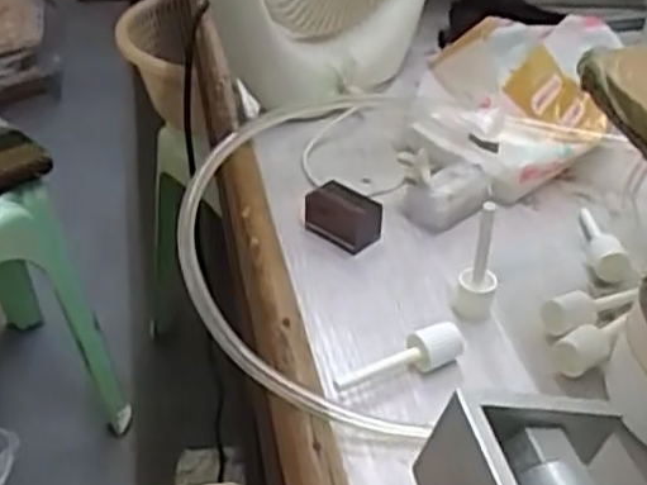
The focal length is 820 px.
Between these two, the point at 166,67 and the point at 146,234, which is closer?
the point at 166,67

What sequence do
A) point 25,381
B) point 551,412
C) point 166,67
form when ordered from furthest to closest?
point 25,381, point 166,67, point 551,412

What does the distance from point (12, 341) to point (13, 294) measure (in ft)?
0.480

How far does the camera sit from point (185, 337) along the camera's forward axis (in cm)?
137.9

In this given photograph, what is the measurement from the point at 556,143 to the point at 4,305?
1138 mm

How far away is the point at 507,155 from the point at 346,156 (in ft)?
0.377

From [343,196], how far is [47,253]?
66.9cm

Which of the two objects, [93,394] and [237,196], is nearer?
[237,196]

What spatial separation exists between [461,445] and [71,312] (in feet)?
3.258

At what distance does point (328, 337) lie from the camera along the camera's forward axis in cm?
41.2

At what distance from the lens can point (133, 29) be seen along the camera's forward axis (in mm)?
1069

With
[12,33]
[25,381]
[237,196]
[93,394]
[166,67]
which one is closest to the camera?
[237,196]

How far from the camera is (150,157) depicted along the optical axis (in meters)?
1.221

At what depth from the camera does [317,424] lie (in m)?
0.354

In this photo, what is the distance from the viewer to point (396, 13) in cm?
60.9

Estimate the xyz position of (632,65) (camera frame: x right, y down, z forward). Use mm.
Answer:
(128, -73, 335)

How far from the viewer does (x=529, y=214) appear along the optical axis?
489mm

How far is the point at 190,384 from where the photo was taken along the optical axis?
1.414 m

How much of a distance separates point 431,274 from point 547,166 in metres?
0.107

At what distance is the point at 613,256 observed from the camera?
1.399ft

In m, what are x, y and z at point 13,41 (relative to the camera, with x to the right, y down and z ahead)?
(-0.708, -0.460, 1.880)

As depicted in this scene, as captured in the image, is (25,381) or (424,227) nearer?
(424,227)

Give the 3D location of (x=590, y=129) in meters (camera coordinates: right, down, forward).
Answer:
(0.167, -0.070, 0.507)
